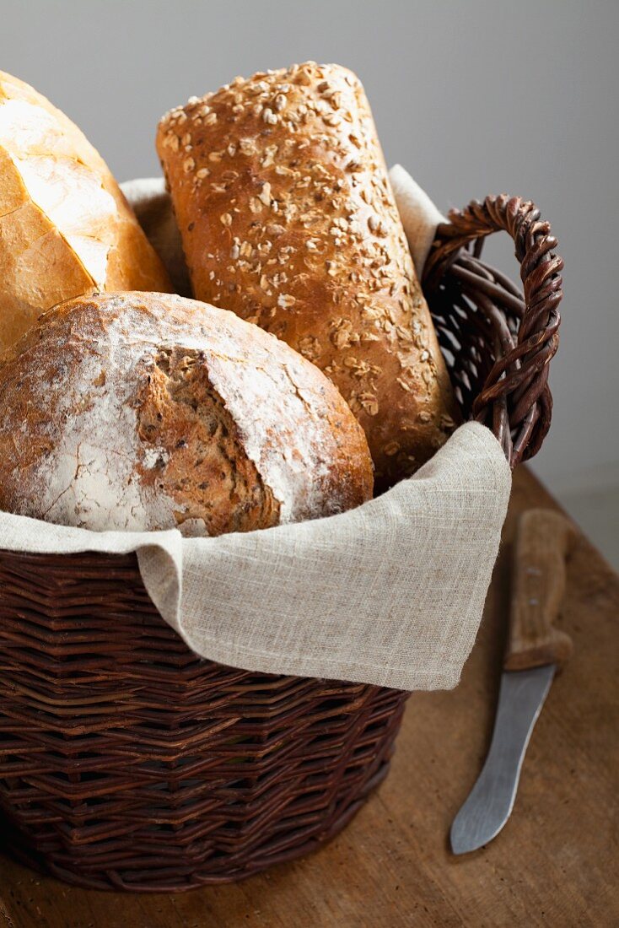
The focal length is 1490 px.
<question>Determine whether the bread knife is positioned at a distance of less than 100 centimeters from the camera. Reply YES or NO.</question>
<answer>YES</answer>
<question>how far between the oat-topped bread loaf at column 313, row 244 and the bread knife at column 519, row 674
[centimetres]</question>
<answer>26.3</answer>
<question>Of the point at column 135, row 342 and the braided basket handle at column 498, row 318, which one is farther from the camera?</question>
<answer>braided basket handle at column 498, row 318</answer>
